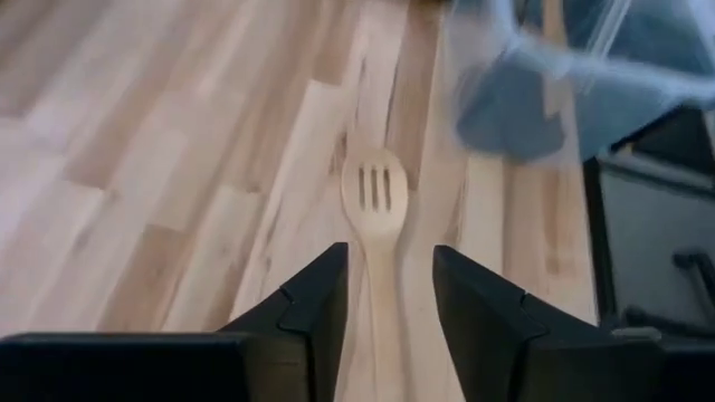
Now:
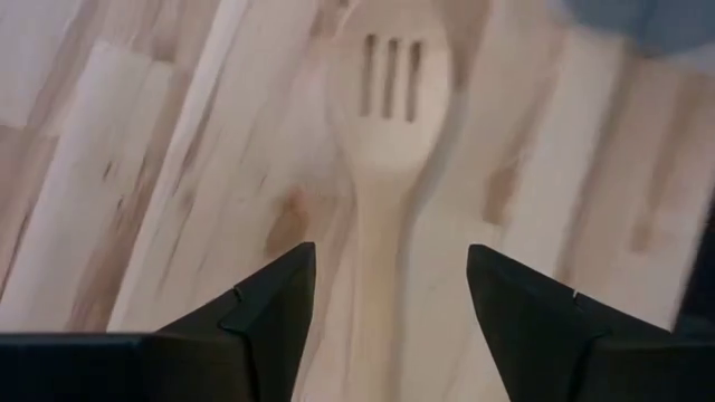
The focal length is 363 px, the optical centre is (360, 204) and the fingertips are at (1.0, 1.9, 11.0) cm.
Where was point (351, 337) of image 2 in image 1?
[373, 344]
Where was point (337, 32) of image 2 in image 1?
[343, 169]
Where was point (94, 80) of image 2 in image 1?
[218, 205]
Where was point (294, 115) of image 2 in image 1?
[324, 212]
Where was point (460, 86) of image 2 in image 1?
[414, 191]
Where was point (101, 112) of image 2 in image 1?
[221, 220]
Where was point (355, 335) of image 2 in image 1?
[376, 342]
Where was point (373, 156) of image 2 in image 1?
[371, 229]
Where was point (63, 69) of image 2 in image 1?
[203, 201]
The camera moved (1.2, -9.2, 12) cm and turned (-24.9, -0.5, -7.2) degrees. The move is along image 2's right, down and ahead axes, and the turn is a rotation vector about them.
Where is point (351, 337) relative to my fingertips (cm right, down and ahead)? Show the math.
Match in image 1: (373, 344)
Lens distortion: small
Without the rotation = (373, 344) rotated by (24.9, 0.5, 7.2) degrees = (368, 181)
Shift in y = 181 - 337 = -156 px
Pixels from centre = 181 - 204 = -23 px
Depth = (focal length * move down - pixels from centre * move ahead) / shift = (363 * (-9.2) - (-23) * 12) / (-156) = (-3339.6 - (-276)) / (-156) = -3063.6 / (-156) = 19.6 cm
Right of the camera = (x - centre x) * depth / focal length = (351 - 360) * 19.6 / 363 = -0.5 cm
Down from the camera = (y - centre y) * depth / focal length = (337 - 204) * 19.6 / 363 = 7.2 cm
From the fingertips = (right, down, depth) - fingertips = (-0.5, 7.2, 19.6) - (1.0, 1.9, 11.0) = (-1.5, 5.3, 8.6) cm
Between the fingers? no
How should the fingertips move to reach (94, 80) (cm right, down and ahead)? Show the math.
Match in image 1: (218, 205)
Lens distortion: small
Without the rotation = (218, 205) rotated by (24.9, 0.5, 7.2) degrees = (218, 17)
Shift in x = 218 - 94 = 124 px
Pixels from centre = 218 - 360 = -142 px
Depth = (focal length * move right - pixels from centre * move ahead) / shift = (363 * 1.2 - (-142) * 12) / 124 = (435.6 - (-1704)) / 124 = 2139.6 / 124 = 17.3 cm
Right of the camera ~ -12.8 cm
Down from the camera ~ -6.0 cm
From the fingertips = (right, down, depth) - fingertips = (-12.8, -6.0, 17.3) - (1.0, 1.9, 11.0) = (-13.8, -7.9, 6.3) cm
Between the fingers? no
